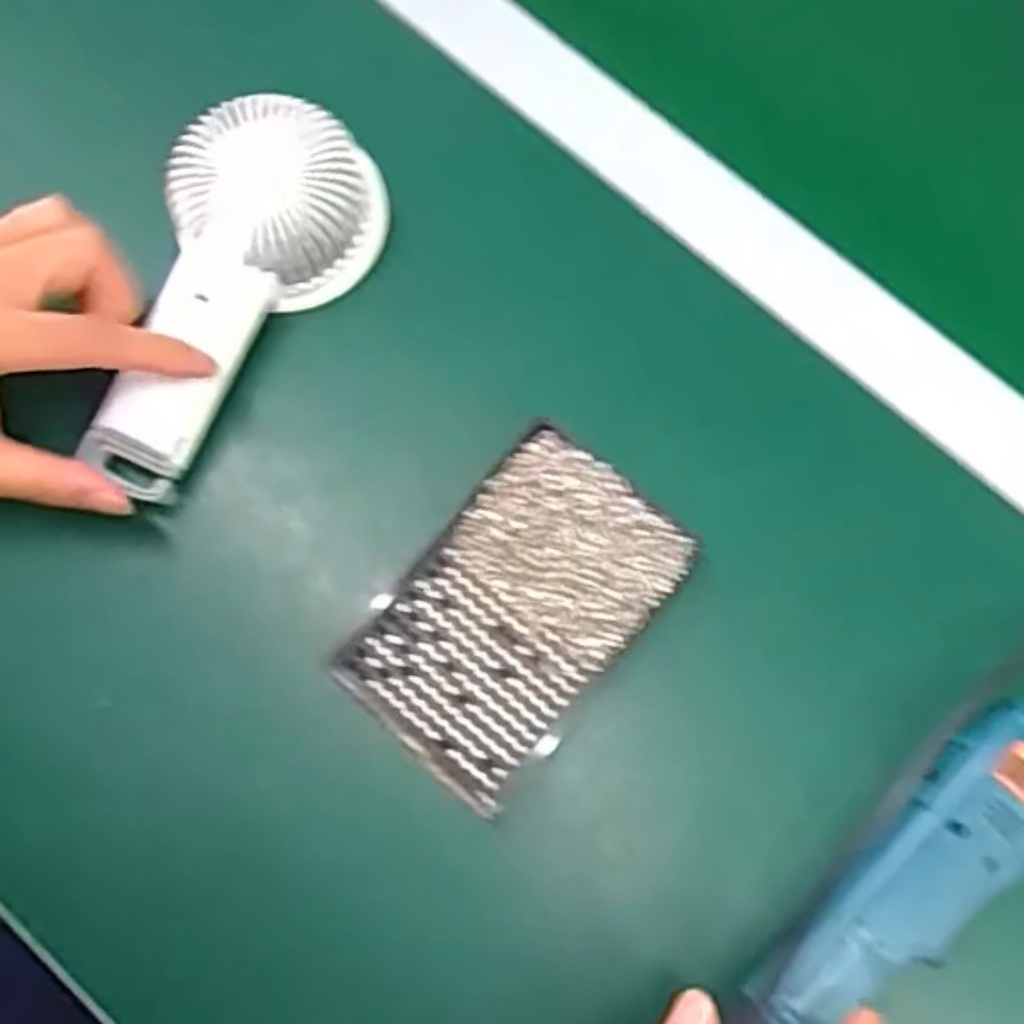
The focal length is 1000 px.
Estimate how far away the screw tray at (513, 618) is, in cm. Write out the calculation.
Edge pixels: (629, 483), (404, 746)
True span ~ 14.1 cm
Apparent span = sqrt((629 - 404)**2 + (746 - 483)**2) = 346 px
Distance = focal length * true span / apparent span = 1000 * 14.1 / 346 = 40.8 cm
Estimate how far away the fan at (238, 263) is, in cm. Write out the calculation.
Edge pixels: (354, 135), (77, 455)
True span ~ 17.7 cm
Apparent span = sqrt((354 - 77)**2 + (455 - 135)**2) = 423 px
Distance = focal length * true span / apparent span = 1000 * 17.7 / 423 = 41.8 cm
